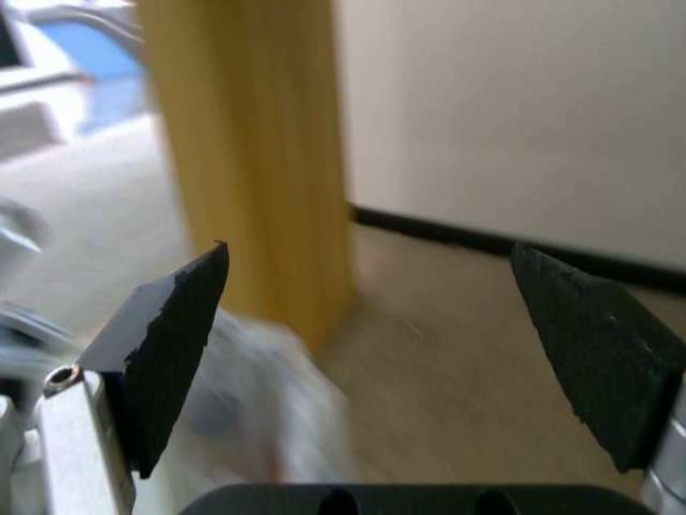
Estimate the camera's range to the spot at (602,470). 48.6 cm
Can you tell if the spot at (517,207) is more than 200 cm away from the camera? Nope
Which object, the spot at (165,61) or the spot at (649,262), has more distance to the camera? The spot at (649,262)
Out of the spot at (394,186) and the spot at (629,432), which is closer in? The spot at (629,432)
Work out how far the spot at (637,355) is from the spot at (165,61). 47.2 cm
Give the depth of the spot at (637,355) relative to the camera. 7.2 cm
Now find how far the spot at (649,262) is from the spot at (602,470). 44.2 cm
